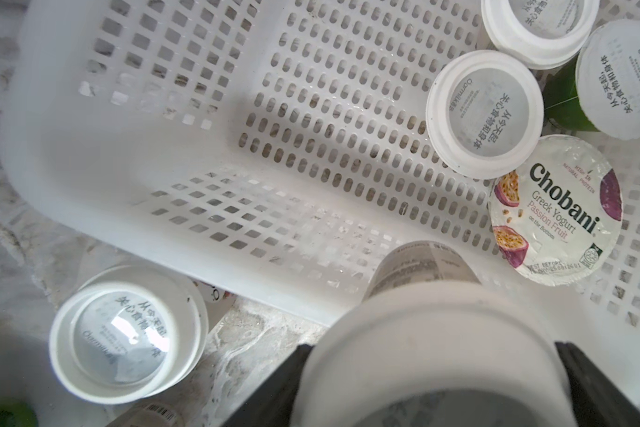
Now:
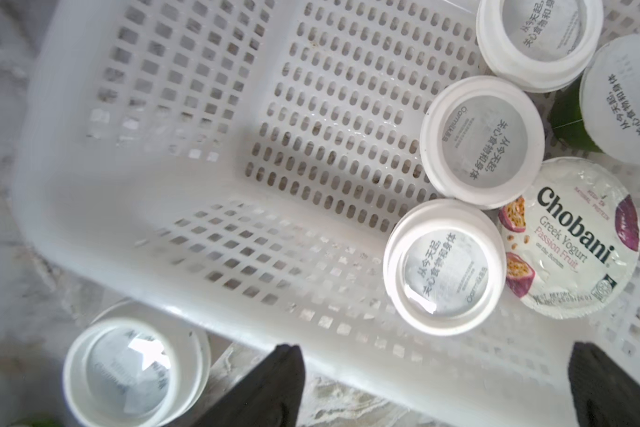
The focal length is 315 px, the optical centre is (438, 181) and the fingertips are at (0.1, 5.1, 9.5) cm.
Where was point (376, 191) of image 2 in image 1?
[374, 165]
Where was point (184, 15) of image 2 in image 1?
out of view
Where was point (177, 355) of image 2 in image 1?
[175, 320]
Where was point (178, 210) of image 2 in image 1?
[173, 174]
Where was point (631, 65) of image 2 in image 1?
[621, 47]
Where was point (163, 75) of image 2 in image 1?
[161, 33]
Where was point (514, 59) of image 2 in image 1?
[518, 35]
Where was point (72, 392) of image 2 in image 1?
[58, 359]
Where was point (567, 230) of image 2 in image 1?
[557, 204]
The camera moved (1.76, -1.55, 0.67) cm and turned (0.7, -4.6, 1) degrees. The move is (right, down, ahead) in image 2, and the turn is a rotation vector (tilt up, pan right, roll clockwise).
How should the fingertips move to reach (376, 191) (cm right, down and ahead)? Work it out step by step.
Match in image 1: (374, 165)
Lens distortion: small
Corrected for the turn = (374, 165) rotated by (-0.7, 4.6, -1) degrees = (400, 170)
Disparity in x = 400 − 376 = 24 px
Pixels from centre = 400 − 438 = -38 px
Depth = (focal length × move right − pixels from centre × move ahead) ÷ disparity = (315 × 1.76 − (-38) × 0.67) ÷ 24 = (554.4 − (-25.46)) ÷ 24 = 579.86 ÷ 24 = 24.2 cm
Right of the camera = (x − centre x) × depth ÷ focal length = (376 − 438) × 24.2 ÷ 315 = -4.8 cm
Down from the camera = (y − centre y) × depth ÷ focal length = (191 − 181) × 24.2 ÷ 315 = 0.8 cm
From the fingertips = (right, down, depth) − fingertips = (-4.8, 0.8, 24.2) − (0.1, 5.1, 9.5) = (-4.9, -4.3, 14.7) cm
Between the fingers? no
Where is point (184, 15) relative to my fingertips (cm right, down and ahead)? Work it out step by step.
Match in image 1: out of view, so can't triangulate
Estimated depth ≈ 18.2 cm
Right of the camera ≈ -14.7 cm
Down from the camera ≈ -9.0 cm
From the fingertips = (right, down, depth) − fingertips = (-14.7, -9.0, 18.2) − (0.1, 5.1, 9.5) = (-14.8, -14.1, 8.7) cm
Between the fingers? no
